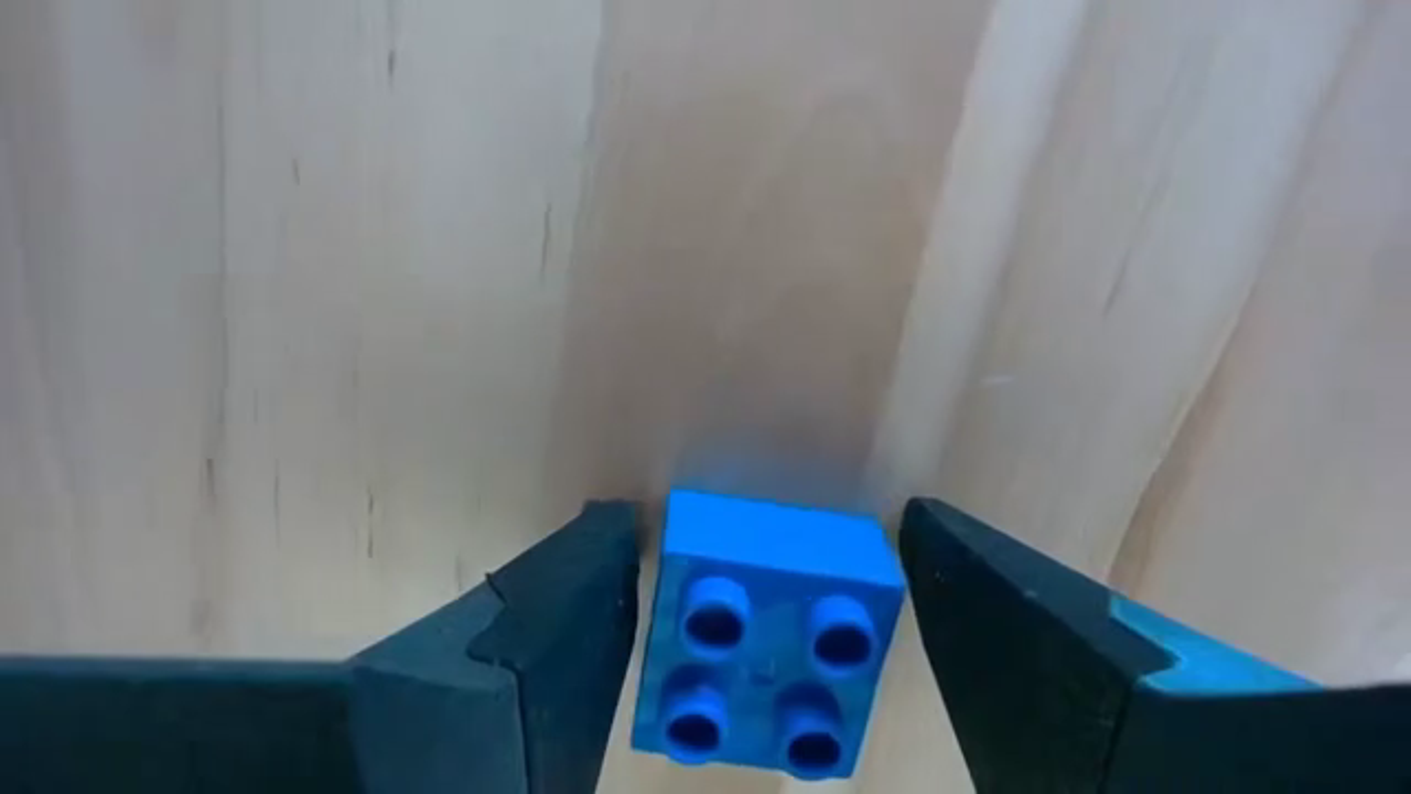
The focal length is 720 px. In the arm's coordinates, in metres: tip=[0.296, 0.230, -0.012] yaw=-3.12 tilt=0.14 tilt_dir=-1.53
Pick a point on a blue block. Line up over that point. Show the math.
Blue block: at (768, 631)
Going straight down, the gripper lands at: (777, 528)
Offset right in the image ≈ -0.003 m
Offset up in the image ≈ -0.003 m
Image right, in the arm's axes = (cos(yaw), sin(yaw)) = (cos(-3.12), sin(-3.12)) = (-1.000, -0.022)
Image up, in the arm's axes = (-sin(yaw), cos(yaw)) = (0.022, -1.000)
Move = offset right × image right + offset up × image up = -0.003 × (-1.000, -0.022) + (-0.003) × (0.022, -1.000) = (0.003, 0.003) m
Goal = tip + move = (0.296, 0.230) + (0.003, 0.003) = (0.299, 0.233) m
Length of the move = √(0.003² + 0.003²) = 0.004 m
Already lined up (within 0.02 m)? 0.004 < 0.02, so yes
